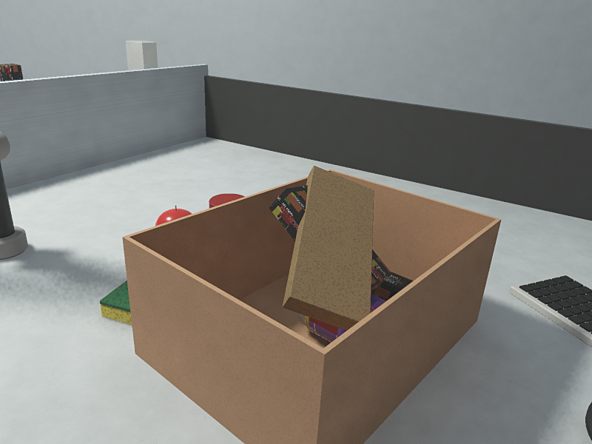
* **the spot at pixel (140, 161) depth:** 139.3 centimetres
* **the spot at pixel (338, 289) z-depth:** 55.6 centimetres
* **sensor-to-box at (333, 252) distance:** 59.3 centimetres
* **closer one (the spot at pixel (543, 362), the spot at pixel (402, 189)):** the spot at pixel (543, 362)
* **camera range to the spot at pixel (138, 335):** 60.6 centimetres
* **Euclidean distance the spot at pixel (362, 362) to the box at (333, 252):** 17.5 centimetres
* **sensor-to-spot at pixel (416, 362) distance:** 56.7 centimetres
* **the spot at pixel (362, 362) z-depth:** 44.6 centimetres
